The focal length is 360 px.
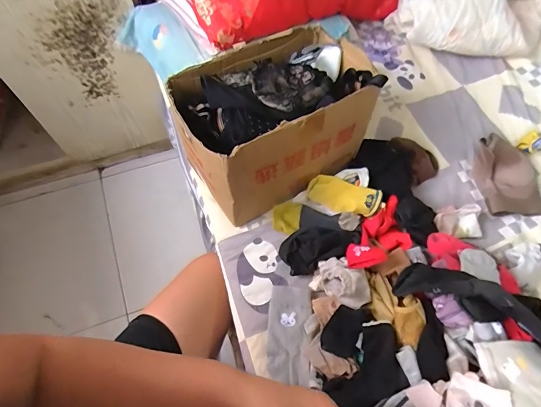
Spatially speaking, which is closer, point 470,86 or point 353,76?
point 353,76

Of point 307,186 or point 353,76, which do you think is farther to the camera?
point 307,186

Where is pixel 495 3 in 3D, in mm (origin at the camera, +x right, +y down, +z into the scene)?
(530, -471, 835)

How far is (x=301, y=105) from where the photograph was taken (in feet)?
1.840

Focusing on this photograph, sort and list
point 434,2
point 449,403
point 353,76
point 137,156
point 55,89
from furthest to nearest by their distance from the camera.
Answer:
point 137,156 > point 55,89 > point 434,2 > point 353,76 > point 449,403

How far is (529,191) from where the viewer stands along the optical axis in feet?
2.292

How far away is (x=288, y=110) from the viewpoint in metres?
0.554

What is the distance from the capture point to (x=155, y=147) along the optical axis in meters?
1.262

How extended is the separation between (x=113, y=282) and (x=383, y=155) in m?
1.013

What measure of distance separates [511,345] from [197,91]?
0.612 metres

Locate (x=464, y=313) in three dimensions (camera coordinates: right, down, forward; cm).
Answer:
(28.0, 15.8, 50.2)

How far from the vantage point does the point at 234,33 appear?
0.752m

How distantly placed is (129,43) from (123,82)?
172 mm

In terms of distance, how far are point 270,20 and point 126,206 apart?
2.560 ft

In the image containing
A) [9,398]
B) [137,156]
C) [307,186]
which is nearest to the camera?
[9,398]

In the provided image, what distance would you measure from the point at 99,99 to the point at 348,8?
0.708 m

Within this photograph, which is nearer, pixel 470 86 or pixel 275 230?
pixel 275 230

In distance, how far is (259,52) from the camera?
622 millimetres

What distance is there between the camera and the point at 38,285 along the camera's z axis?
1.199 m

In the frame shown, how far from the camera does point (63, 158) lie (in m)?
1.155

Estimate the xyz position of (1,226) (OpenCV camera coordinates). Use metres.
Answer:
(-0.884, 0.075, 1.194)

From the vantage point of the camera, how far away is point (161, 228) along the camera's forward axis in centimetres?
124.5

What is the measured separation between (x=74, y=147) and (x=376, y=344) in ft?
3.490
